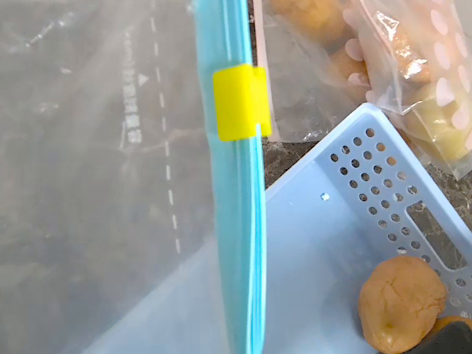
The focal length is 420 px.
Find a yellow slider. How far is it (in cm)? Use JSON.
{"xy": [237, 101], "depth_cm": 9.1}
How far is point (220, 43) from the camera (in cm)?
9.5
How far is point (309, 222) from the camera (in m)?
0.382
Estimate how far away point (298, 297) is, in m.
0.342
